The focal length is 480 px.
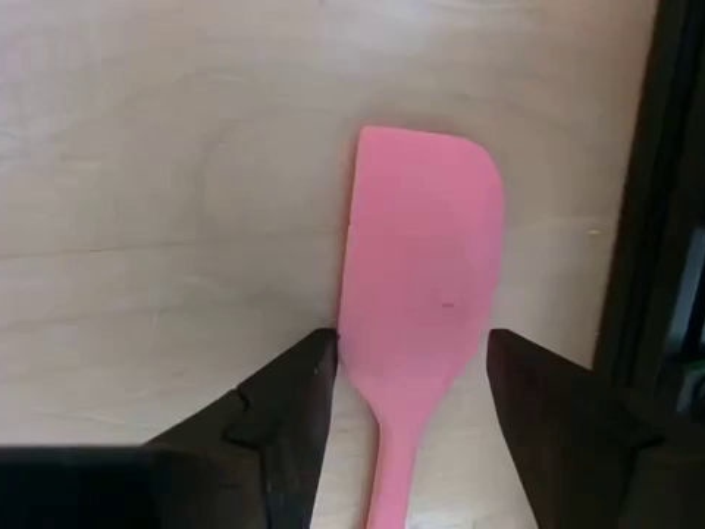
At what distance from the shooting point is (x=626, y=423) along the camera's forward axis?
0.205 ft

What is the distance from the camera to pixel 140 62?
0.077 meters

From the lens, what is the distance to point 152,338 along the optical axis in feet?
0.282

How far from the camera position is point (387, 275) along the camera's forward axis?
0.098m

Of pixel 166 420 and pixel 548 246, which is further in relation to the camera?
pixel 548 246

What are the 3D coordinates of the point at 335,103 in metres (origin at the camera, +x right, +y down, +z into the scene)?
(-0.003, -0.030, 0.088)

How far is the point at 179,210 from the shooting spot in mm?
83

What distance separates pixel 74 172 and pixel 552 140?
100mm

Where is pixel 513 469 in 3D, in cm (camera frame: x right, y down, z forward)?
(4.8, 6.1, 14.1)

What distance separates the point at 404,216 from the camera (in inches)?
3.76

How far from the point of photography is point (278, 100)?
0.278 ft

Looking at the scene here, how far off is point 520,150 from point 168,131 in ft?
0.250

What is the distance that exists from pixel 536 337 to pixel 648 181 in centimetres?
4.8

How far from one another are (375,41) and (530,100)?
0.134 feet

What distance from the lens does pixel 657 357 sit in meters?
0.116

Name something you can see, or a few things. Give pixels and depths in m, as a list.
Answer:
- pink spatula (426, 221): 0.097 m

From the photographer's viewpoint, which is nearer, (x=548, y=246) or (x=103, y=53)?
(x=103, y=53)

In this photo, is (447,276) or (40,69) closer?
(40,69)
